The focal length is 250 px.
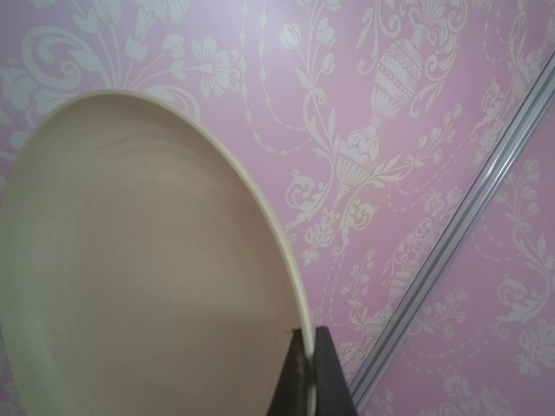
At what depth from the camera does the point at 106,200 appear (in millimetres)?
140

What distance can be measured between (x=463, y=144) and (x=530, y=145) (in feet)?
0.52

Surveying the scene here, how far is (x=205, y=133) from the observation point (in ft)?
0.31

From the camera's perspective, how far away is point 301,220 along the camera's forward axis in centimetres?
36.7

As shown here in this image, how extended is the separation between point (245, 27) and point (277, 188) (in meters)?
0.17

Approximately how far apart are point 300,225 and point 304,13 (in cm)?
24.4

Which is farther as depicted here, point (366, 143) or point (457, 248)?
point (457, 248)

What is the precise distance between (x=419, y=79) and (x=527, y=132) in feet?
0.99

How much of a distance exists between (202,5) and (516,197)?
23.55 inches

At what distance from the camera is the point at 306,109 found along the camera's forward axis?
30.2cm

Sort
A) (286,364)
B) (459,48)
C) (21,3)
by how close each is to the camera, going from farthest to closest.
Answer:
(459,48) → (21,3) → (286,364)

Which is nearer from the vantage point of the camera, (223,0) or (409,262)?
(223,0)

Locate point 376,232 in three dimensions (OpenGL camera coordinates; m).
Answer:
(0.180, -0.041, -0.439)

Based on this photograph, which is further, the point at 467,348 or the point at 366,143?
the point at 467,348

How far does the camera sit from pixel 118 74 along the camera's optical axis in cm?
23.4

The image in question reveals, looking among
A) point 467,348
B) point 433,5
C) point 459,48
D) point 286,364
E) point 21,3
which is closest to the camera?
point 286,364

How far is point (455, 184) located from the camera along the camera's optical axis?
46.7 centimetres

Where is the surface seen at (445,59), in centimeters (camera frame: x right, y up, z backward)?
(25.1, 20.8, -34.2)

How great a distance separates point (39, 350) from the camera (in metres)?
0.17

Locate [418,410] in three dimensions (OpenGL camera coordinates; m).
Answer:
(0.298, -0.400, -0.516)

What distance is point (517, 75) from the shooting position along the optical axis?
406mm

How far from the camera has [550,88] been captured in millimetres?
409

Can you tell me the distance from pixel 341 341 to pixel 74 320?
0.49 metres
